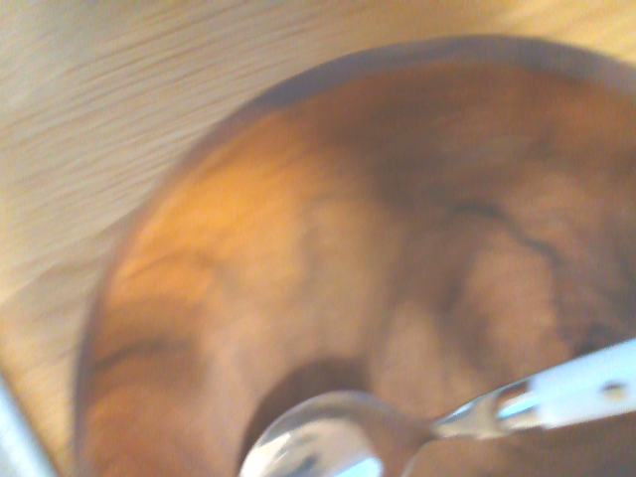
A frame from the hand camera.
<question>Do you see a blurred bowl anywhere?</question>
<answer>yes</answer>
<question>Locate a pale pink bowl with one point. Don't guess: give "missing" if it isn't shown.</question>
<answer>missing</answer>
